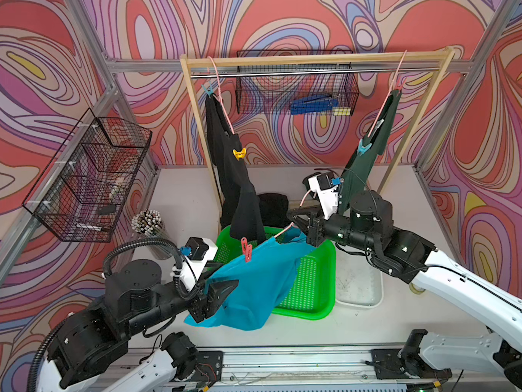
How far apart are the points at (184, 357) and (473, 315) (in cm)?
59.1
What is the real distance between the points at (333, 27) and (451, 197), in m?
0.745
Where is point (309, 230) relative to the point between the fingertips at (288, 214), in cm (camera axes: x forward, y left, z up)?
-4.5, -4.3, -3.2
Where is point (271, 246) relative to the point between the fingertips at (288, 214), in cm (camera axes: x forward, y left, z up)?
-1.2, 3.8, -7.2
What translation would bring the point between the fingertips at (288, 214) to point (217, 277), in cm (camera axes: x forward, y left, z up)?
-8.5, 14.7, -12.1
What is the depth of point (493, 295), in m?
0.433
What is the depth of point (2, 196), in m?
0.573
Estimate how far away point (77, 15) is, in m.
0.775
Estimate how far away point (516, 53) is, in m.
0.767
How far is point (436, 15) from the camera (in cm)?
82.3
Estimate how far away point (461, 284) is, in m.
0.451
